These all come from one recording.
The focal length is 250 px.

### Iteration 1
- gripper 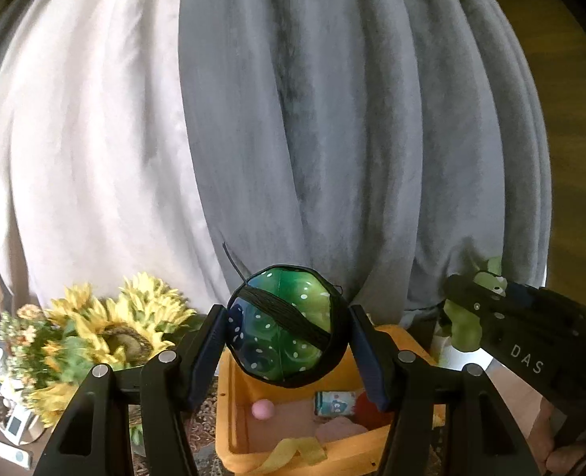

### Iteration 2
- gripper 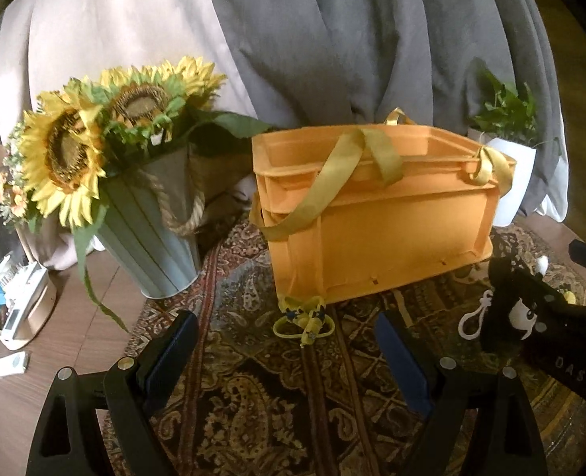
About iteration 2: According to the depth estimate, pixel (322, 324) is twenty centimetres from the camera.

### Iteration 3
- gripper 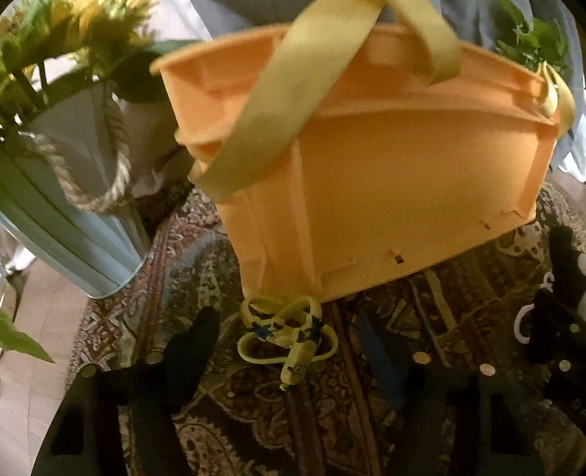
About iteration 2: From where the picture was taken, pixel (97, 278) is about thirty-two centimetres away.
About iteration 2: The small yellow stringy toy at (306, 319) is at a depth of twenty centimetres.
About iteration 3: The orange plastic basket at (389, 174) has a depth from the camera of ten centimetres.
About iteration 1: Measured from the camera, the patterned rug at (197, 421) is thirty-one centimetres away.
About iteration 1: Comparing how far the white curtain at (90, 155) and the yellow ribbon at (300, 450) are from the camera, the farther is the white curtain.
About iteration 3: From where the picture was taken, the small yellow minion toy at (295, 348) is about ten centimetres away.
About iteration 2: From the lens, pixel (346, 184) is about seventeen centimetres away.
